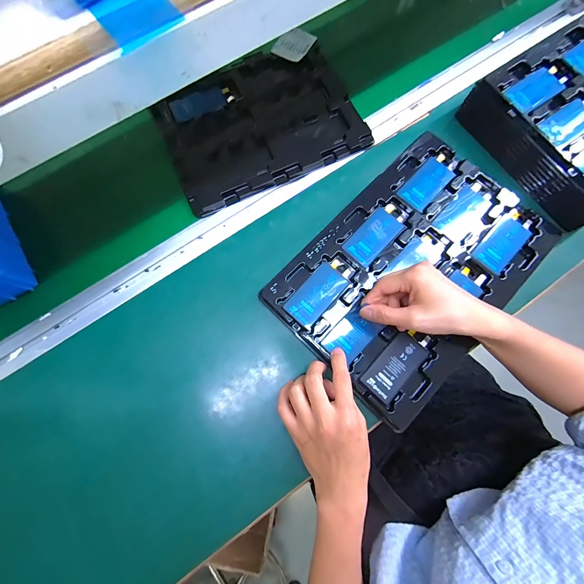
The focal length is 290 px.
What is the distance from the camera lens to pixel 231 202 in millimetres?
396

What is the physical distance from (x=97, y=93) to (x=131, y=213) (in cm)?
29.9

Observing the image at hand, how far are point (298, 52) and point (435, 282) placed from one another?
0.409 metres

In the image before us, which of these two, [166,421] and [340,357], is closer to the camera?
[340,357]

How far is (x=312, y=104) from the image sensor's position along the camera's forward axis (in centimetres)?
42.2

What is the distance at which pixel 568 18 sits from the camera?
458 millimetres

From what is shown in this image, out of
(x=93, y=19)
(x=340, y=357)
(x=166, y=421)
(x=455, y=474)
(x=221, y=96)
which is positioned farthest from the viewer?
(x=166, y=421)

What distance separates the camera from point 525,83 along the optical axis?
378mm

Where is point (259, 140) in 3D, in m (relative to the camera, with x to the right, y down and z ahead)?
(-0.047, -0.220, 0.412)

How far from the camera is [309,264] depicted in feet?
1.176

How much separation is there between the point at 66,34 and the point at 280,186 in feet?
0.860

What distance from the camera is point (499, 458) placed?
371mm

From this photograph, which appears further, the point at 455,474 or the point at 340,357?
the point at 455,474

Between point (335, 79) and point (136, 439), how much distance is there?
78.0 cm

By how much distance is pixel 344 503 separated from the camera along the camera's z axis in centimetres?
28.3

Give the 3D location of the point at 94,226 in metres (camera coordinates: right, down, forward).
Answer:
(-0.310, -0.104, 0.449)

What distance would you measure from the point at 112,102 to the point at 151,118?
252 millimetres

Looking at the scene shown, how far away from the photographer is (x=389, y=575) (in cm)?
28.1

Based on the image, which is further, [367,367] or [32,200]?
[32,200]

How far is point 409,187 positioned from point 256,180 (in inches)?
8.28

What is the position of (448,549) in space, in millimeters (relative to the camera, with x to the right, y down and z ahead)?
(145, 238, 264)

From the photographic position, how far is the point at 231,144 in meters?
0.416

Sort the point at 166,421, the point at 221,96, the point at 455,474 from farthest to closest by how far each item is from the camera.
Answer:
the point at 166,421 > the point at 221,96 > the point at 455,474
